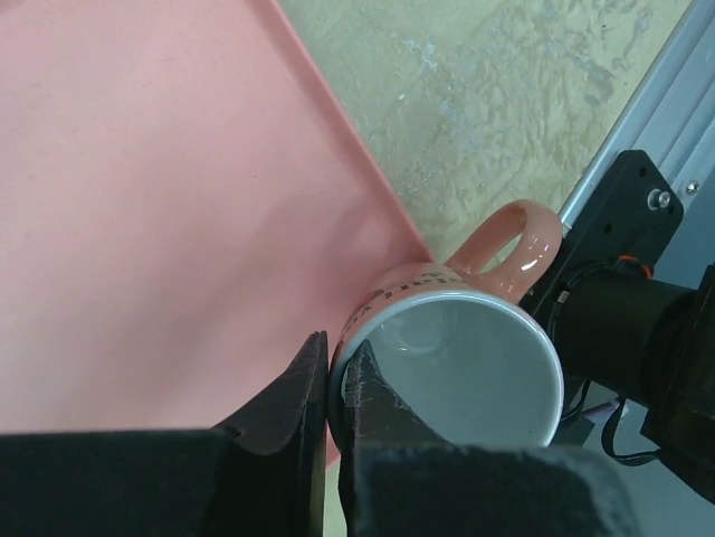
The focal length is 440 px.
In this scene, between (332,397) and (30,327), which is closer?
(332,397)

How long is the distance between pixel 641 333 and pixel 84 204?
238mm

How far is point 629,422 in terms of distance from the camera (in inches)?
11.54

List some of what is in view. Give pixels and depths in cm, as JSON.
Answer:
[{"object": "tray", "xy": [146, 201], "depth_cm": 16.2}]

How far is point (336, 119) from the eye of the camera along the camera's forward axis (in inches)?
7.09

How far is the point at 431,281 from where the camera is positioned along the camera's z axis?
0.424 ft

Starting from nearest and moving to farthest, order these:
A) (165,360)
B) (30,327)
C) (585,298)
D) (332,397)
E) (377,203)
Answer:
(332,397), (30,327), (165,360), (377,203), (585,298)

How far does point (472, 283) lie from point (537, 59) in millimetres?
154

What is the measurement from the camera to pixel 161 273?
0.555ft

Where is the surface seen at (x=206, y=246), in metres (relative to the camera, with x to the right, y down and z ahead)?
(-0.063, -0.010, 0.174)

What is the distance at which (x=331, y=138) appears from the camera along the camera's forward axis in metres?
0.185

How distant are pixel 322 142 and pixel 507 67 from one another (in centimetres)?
10.7

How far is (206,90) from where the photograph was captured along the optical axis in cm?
16.2

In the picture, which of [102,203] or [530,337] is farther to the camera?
[102,203]

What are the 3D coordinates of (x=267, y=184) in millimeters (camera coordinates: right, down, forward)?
(-40, -36, 179)

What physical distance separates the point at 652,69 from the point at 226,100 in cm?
24.9

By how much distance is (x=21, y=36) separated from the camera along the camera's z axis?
0.137 metres

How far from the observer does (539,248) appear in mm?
133
